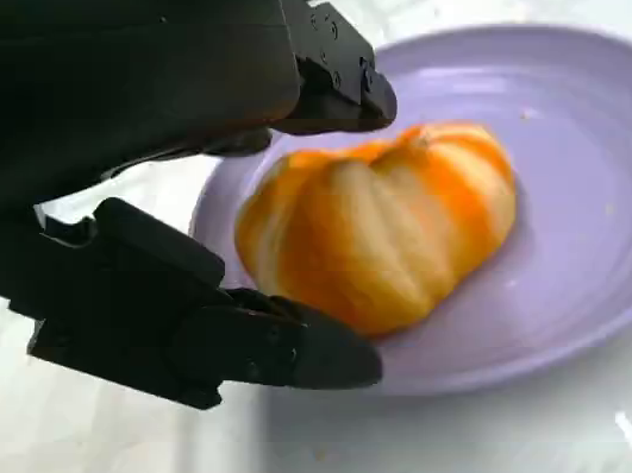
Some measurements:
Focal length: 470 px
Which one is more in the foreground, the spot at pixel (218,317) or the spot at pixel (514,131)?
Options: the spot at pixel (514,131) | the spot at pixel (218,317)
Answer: the spot at pixel (218,317)
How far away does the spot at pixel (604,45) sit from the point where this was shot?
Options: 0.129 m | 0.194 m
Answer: 0.194 m
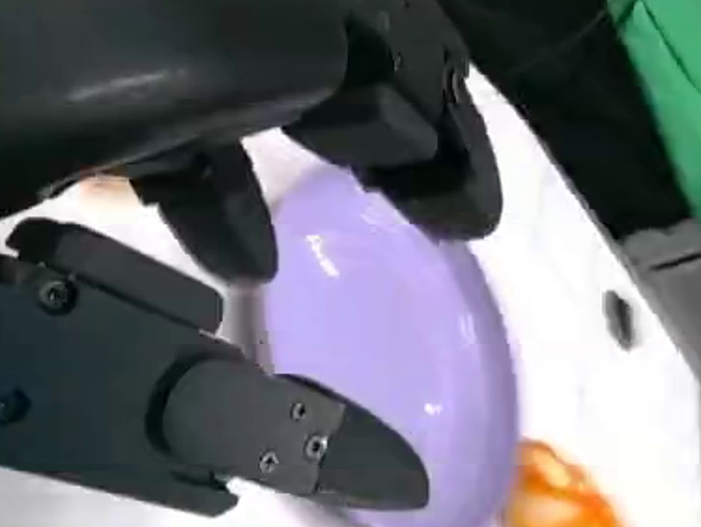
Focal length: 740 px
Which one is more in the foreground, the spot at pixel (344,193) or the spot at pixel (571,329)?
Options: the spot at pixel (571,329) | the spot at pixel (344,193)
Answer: the spot at pixel (344,193)
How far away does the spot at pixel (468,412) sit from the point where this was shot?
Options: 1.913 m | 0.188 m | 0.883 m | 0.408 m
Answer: 0.408 m
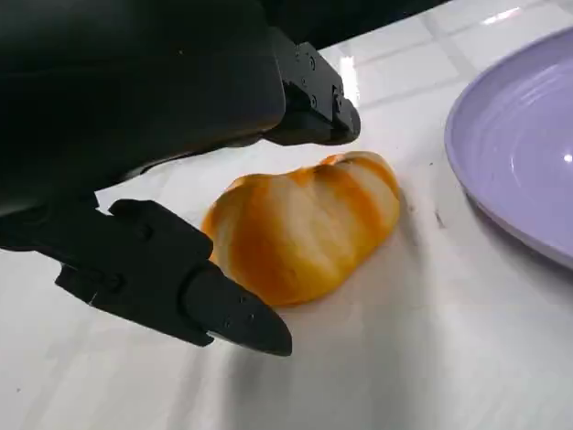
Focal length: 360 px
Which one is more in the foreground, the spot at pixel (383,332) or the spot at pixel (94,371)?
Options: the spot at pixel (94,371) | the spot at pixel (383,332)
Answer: the spot at pixel (383,332)
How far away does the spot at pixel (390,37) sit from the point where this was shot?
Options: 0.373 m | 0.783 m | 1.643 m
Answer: 0.373 m
